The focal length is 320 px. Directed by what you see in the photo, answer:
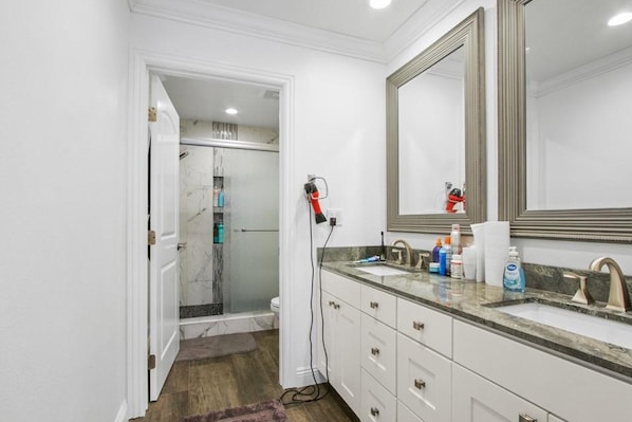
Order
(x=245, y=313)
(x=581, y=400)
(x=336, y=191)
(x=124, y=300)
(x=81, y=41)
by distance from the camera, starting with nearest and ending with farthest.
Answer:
1. (x=581, y=400)
2. (x=81, y=41)
3. (x=124, y=300)
4. (x=336, y=191)
5. (x=245, y=313)

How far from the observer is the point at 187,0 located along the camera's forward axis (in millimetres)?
1934

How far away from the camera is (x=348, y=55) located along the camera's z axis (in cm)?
235

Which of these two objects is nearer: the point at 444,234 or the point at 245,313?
the point at 444,234

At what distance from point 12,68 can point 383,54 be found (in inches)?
89.0

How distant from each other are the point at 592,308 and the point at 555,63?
989 millimetres

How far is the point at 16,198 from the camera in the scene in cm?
75

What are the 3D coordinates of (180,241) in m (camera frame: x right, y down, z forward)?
(-1.55, 0.35, 3.68)

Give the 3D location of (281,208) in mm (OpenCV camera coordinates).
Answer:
(-235, -14, 2203)

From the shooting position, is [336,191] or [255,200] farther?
[255,200]

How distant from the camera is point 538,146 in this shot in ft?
4.51

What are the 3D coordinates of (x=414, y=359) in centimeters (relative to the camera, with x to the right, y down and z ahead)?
(39, 58, 124)

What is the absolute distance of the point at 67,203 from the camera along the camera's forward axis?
3.37ft

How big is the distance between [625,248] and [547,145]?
49 centimetres

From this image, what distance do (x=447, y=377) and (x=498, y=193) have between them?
3.03 feet

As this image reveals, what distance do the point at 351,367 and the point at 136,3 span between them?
7.93 feet

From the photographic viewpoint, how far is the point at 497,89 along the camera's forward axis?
1564 millimetres

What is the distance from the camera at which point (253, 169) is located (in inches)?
147

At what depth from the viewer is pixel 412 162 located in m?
2.18

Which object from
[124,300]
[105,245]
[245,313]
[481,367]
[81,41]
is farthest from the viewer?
[245,313]

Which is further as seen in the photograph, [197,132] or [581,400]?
[197,132]

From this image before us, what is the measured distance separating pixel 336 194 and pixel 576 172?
1.37 metres

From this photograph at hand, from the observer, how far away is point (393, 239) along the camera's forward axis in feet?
7.65
